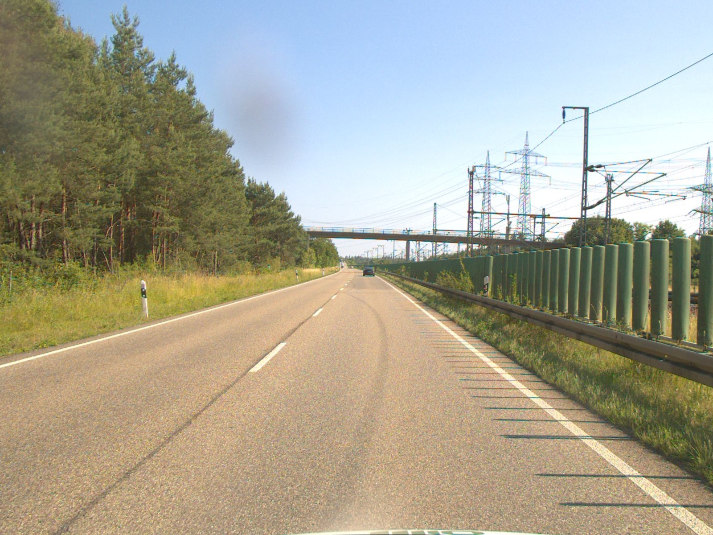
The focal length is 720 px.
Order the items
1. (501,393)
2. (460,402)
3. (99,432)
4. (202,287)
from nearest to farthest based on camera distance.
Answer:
(99,432), (460,402), (501,393), (202,287)

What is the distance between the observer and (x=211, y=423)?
23.4 ft

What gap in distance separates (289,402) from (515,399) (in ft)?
8.68

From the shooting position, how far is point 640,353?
9.04 metres

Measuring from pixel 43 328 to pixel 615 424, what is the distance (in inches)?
563

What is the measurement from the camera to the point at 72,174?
29.7m

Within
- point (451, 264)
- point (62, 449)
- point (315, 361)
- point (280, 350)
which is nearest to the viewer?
point (62, 449)

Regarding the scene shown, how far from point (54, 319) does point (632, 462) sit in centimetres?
1624

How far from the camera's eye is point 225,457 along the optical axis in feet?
19.4

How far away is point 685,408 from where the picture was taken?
722 centimetres

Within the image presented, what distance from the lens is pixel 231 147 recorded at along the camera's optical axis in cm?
4946

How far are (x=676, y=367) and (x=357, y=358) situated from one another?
18.3 ft

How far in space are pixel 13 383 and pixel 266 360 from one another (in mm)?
3793

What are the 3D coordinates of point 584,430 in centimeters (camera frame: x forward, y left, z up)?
(685, -220, -150)

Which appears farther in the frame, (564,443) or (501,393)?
(501,393)

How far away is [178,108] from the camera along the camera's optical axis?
145 feet

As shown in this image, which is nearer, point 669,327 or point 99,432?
point 99,432

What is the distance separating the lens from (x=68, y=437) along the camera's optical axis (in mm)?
6526

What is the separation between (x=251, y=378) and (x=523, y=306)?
26.1 feet

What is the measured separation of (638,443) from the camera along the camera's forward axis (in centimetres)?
639

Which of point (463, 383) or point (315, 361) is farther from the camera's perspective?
point (315, 361)

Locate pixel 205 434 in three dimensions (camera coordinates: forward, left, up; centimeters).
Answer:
(664, 137, -145)

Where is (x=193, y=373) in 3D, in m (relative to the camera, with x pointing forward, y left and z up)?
(10.32, 2.31, -1.44)
